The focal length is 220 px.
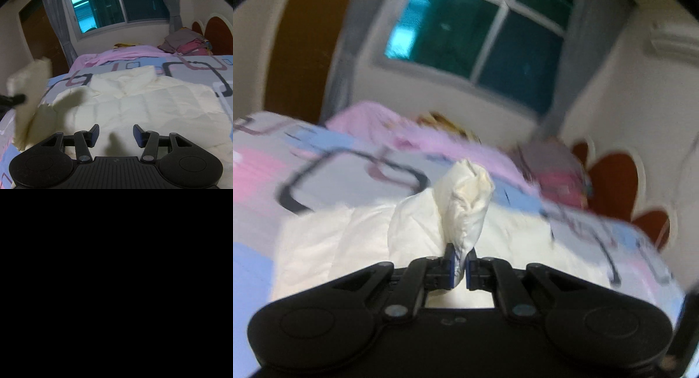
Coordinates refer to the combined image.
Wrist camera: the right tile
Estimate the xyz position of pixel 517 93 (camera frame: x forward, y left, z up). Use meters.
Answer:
(1.734, -0.502, 0.923)

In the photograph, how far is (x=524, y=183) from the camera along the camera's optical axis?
2.606 feet

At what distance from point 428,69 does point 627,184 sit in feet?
5.788

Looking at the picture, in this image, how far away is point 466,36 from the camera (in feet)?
4.696

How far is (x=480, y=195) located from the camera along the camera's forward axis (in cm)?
16.7

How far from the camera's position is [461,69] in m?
1.596

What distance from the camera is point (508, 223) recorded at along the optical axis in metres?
0.422

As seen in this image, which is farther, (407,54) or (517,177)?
(407,54)

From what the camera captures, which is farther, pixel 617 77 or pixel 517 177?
pixel 617 77

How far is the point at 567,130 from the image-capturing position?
186.1 centimetres

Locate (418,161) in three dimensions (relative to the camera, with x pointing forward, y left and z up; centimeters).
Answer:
(56.1, 11.0, 9.5)

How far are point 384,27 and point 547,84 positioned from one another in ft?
4.944

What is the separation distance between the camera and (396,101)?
1.612 m

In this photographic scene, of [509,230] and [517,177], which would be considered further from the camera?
[517,177]

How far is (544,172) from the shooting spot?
141.8cm

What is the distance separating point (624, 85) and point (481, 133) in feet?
4.862

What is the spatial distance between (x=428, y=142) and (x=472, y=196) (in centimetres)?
59.7
